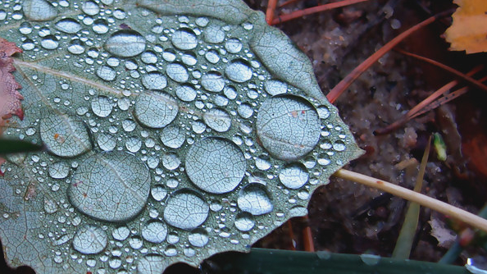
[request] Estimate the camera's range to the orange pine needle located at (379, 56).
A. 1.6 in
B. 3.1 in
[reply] B
